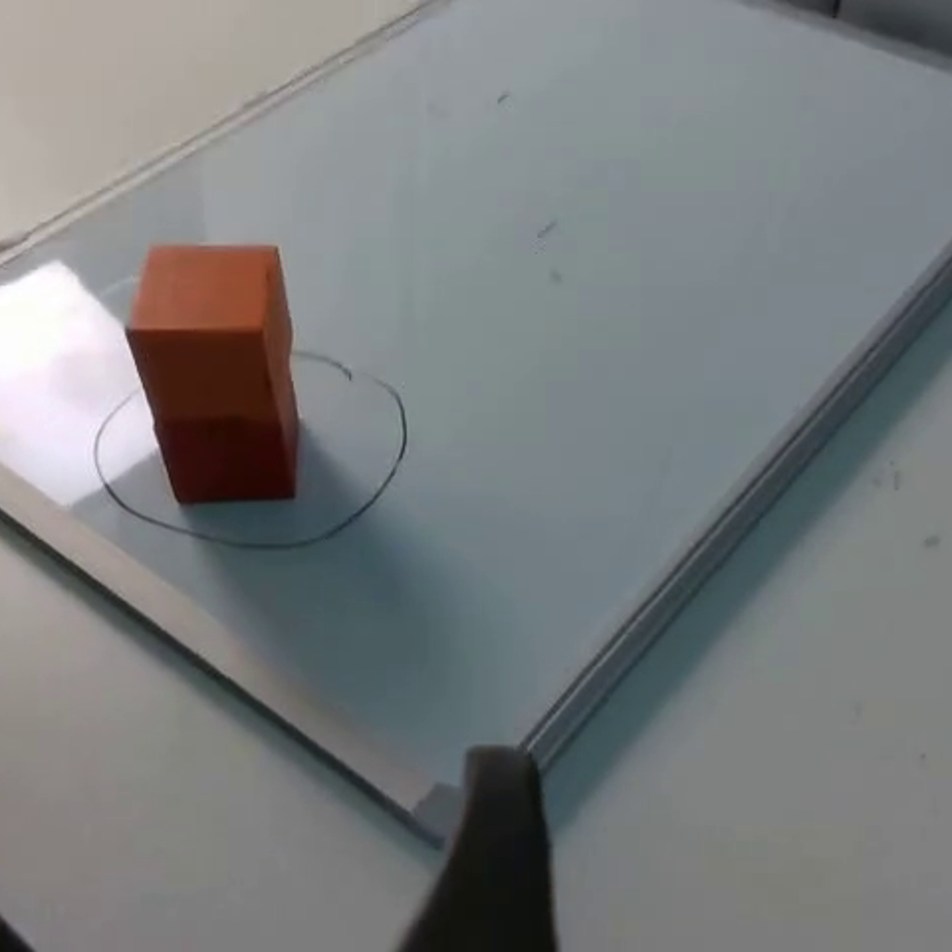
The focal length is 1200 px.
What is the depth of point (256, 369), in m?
0.45
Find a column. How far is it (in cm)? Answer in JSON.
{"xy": [217, 371], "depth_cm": 44.6}
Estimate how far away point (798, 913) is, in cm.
39.5
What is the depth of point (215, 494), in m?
0.50
